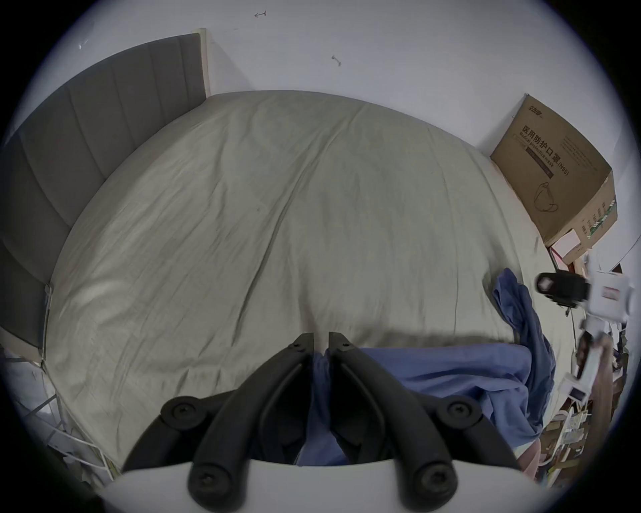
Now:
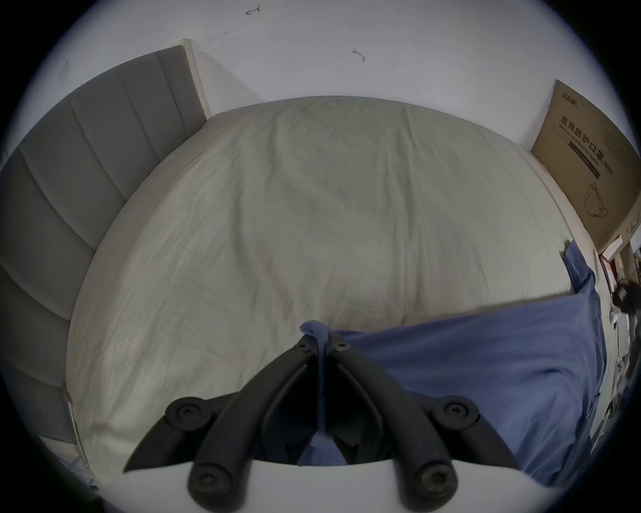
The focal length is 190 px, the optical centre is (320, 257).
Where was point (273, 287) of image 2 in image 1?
[232, 178]
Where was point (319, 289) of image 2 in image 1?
[255, 179]
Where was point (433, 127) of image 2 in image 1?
[377, 120]
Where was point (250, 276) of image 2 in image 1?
[221, 174]
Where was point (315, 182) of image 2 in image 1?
[269, 140]
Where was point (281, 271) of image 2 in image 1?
[238, 172]
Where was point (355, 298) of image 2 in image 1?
[271, 183]
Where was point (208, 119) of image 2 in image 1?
[207, 98]
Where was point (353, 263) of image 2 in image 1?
[276, 171]
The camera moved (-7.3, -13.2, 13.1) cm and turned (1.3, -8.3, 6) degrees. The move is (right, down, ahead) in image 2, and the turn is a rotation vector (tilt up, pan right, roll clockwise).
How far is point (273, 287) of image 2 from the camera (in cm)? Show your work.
In image 1: (232, 178)
Lens distortion: too large to triangulate
Depth ≈ 15.6 cm
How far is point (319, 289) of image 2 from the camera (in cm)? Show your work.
In image 1: (255, 179)
Lens distortion: too large to triangulate
Depth ≈ 15.4 cm
